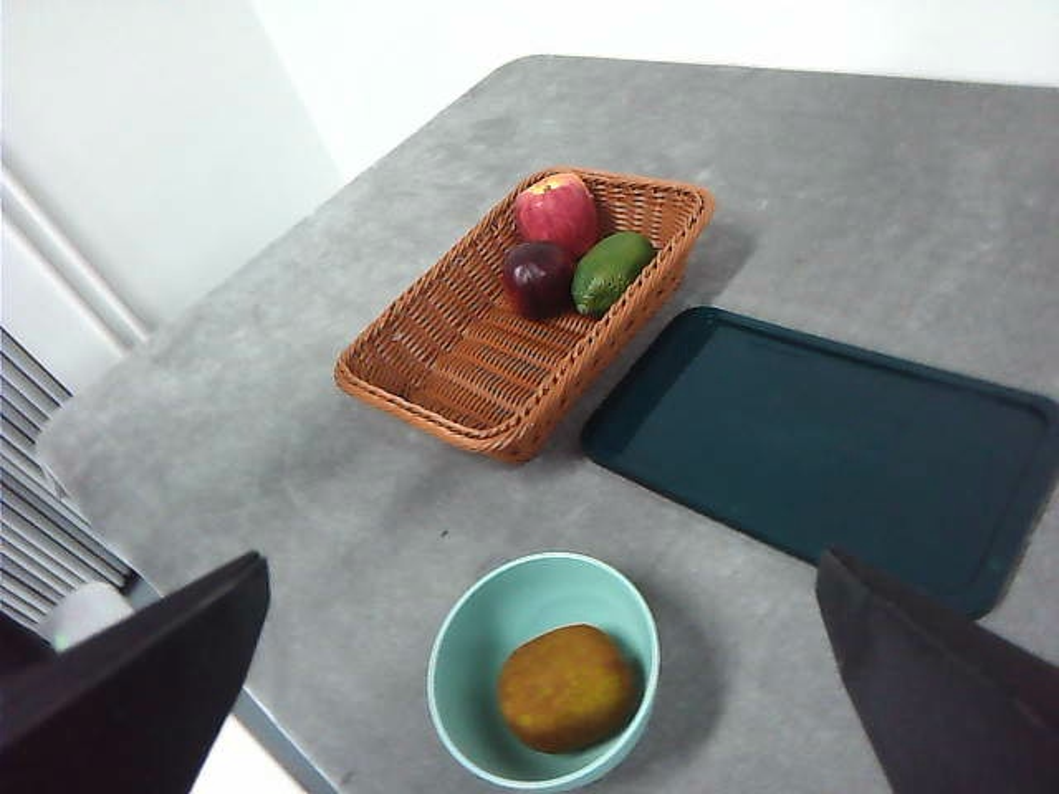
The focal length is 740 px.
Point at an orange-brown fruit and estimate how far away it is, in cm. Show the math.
Position in the image: (568, 688)
Edges: (505, 721), (628, 660)
Size in pixels = √((628 - 505)² + (721 - 660)²) = 137 px
Actual size ≈ 7.0 cm
Depth = focal length · actual size / size in pixels = 740 · 7.0 / 137 = 37.8 cm
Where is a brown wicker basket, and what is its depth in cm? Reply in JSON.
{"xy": [480, 356], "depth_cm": 61.8}
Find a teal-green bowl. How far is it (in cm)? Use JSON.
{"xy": [497, 622], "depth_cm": 42.3}
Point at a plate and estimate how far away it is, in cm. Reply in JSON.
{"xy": [828, 439], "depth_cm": 47.6}
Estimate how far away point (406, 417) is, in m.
0.522
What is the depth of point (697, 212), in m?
0.574
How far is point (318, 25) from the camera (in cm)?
127.1
